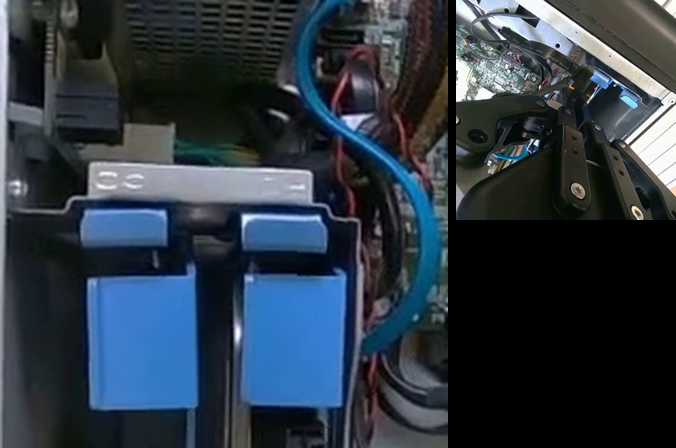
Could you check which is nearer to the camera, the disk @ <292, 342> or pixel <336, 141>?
The disk @ <292, 342>.
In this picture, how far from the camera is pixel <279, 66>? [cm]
Around 27 centimetres.
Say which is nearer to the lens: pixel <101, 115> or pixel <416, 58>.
Pixel <101, 115>.
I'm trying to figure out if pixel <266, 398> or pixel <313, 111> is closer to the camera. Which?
Pixel <266, 398>.
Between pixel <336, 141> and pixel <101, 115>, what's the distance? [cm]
Around 7 centimetres.
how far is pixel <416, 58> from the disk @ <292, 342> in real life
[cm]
Around 12 centimetres.
